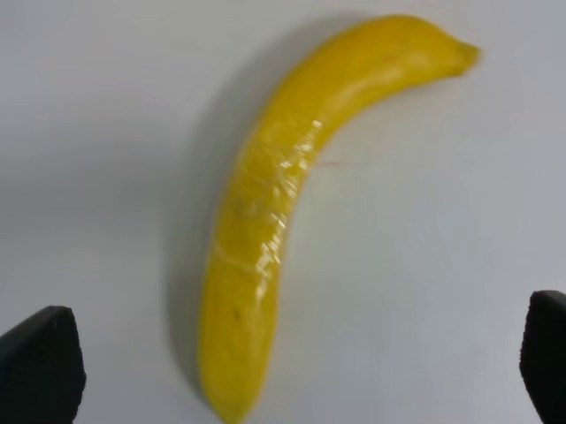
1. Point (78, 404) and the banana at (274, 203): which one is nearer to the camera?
point (78, 404)
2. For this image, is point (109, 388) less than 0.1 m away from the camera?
no
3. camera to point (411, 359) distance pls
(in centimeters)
22
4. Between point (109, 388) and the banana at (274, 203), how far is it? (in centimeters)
10
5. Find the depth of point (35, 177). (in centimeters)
20
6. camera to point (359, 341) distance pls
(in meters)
0.21
